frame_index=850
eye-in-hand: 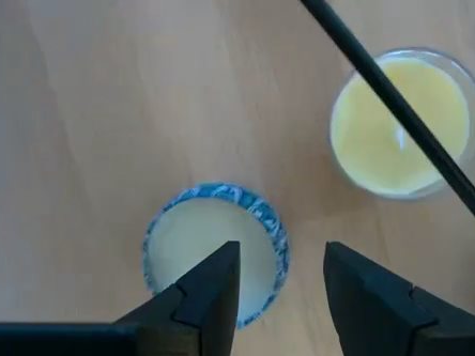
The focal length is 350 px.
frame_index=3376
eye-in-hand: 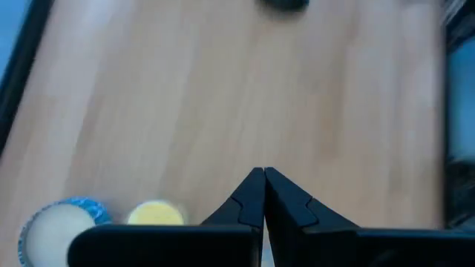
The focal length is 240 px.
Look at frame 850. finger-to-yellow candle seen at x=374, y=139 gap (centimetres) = 5.1
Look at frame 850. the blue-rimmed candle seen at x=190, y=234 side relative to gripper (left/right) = left
